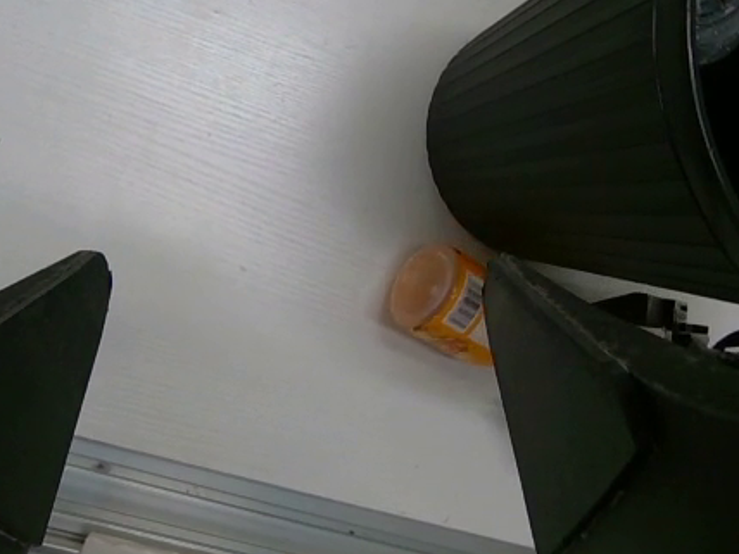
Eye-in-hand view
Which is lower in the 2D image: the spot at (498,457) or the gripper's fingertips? The spot at (498,457)
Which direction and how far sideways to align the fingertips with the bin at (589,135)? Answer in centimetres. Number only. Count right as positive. 12.7
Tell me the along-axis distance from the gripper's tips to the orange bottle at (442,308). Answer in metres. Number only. 0.134
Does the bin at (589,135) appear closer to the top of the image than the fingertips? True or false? True
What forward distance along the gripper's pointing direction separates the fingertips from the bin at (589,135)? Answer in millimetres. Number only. 132
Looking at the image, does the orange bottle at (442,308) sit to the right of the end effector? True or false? True
